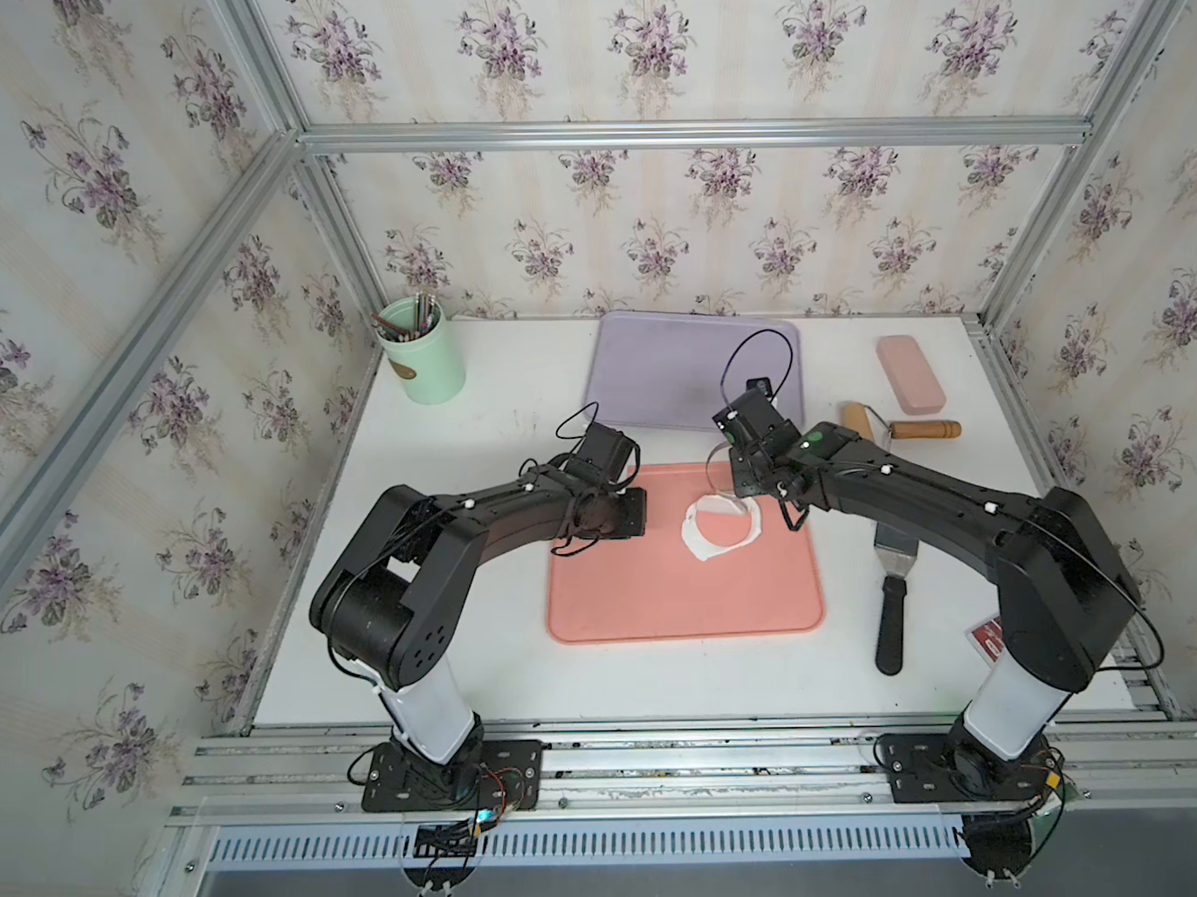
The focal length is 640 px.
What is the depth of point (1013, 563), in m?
0.457
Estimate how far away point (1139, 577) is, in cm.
91.8
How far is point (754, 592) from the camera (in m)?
0.887
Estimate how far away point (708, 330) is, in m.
1.226
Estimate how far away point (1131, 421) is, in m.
0.935
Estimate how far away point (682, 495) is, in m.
0.983
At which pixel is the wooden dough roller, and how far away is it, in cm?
(899, 427), 103.9 cm
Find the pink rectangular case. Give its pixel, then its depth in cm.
(916, 386), 110.8 cm
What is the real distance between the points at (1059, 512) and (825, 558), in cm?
47.2
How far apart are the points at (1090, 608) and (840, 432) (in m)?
0.249
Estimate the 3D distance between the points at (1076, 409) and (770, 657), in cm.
66.2
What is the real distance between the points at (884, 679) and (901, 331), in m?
0.651
